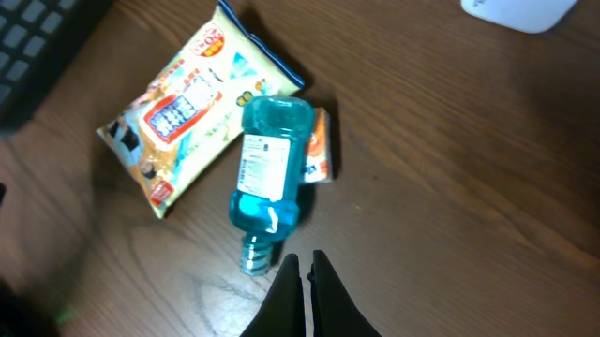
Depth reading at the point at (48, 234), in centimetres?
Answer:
38.1 cm
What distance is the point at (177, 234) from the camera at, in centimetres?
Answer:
34.6 cm
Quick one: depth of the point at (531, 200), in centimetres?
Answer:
28.1 cm
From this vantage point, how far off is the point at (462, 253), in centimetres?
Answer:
28.5 cm
